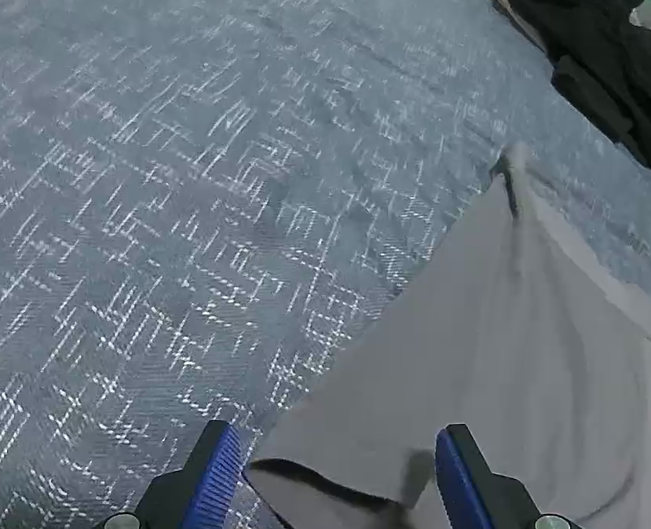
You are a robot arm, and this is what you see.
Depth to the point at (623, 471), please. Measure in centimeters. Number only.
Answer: 18.1
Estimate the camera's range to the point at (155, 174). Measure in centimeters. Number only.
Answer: 16.0
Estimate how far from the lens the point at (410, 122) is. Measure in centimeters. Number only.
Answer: 25.7
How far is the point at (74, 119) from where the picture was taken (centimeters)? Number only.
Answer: 15.6
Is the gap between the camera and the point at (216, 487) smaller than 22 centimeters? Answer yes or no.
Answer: yes
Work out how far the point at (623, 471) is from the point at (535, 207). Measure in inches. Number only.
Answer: 6.1
